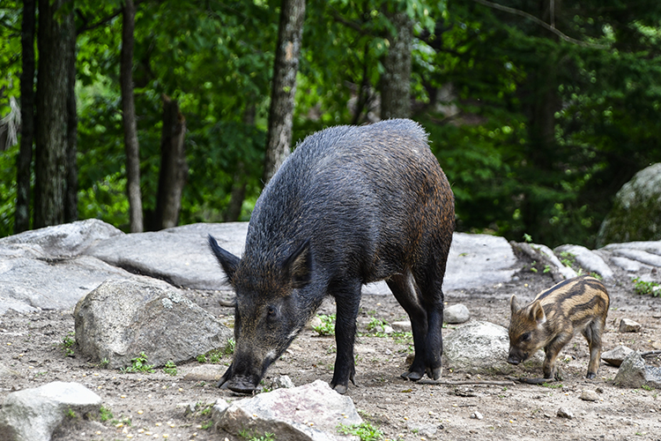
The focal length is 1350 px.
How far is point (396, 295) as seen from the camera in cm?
1091

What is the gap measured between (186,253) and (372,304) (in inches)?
101

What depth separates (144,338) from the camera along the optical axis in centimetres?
967

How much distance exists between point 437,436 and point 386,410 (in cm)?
86

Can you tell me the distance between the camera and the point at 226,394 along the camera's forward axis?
844 cm

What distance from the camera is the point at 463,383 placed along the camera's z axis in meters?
9.98

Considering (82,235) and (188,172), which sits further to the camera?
(188,172)

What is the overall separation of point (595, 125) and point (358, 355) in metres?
19.2

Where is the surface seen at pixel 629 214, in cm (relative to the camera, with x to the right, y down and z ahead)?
(528, -10, 2383)

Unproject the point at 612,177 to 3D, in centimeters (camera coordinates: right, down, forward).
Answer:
(635, -96, 3047)

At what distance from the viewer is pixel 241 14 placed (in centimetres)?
2369

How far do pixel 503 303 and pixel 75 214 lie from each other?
8110mm

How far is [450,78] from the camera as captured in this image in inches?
1236

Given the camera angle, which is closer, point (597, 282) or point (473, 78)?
point (597, 282)

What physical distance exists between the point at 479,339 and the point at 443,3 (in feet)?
35.0

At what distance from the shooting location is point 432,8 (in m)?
22.0

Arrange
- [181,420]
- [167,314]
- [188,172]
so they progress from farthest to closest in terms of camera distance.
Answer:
1. [188,172]
2. [167,314]
3. [181,420]

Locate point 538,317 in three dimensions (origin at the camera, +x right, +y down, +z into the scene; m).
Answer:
(1.62, 0.75, 10.53)

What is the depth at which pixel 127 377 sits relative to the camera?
353 inches

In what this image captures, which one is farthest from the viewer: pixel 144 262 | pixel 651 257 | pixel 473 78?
pixel 473 78

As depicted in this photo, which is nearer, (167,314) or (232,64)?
(167,314)

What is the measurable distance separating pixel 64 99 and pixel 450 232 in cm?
948

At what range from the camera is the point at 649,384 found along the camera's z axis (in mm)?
9875
